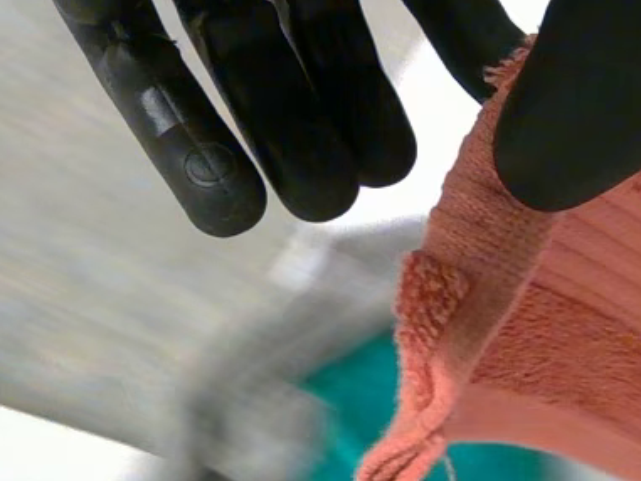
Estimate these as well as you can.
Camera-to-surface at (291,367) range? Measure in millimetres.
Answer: Estimated at 370 millimeters.
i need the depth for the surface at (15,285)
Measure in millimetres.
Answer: Around 566 millimeters.
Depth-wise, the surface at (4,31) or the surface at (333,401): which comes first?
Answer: Going with the surface at (333,401).
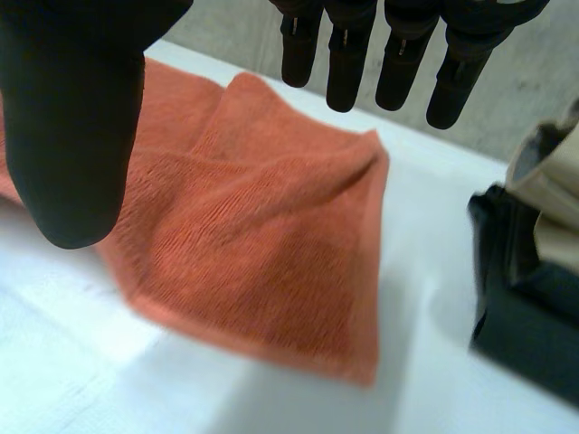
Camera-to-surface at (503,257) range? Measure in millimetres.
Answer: Estimated at 247 millimeters.
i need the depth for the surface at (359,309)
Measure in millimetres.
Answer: Around 204 millimeters.
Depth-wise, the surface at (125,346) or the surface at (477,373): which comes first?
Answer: Going with the surface at (125,346).
